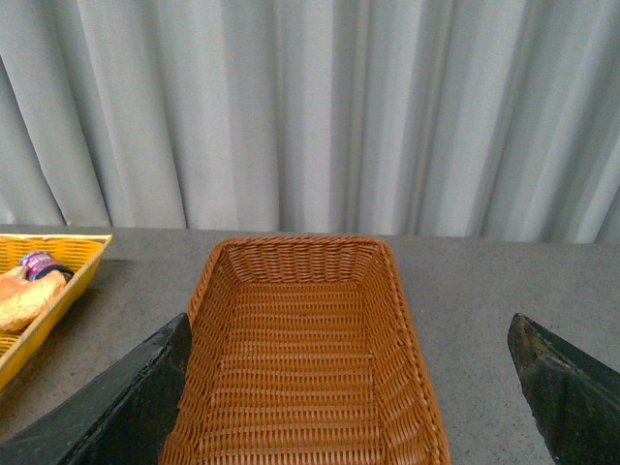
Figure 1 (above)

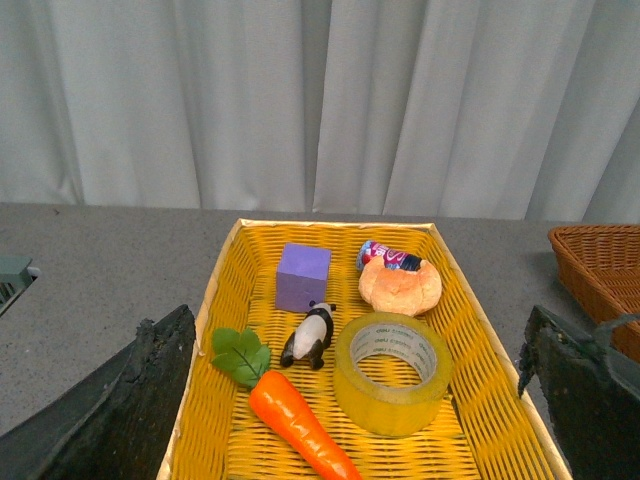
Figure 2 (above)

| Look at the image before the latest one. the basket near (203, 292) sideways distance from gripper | 133 millimeters left. |
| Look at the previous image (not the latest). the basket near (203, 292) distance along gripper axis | 279 millimeters. |
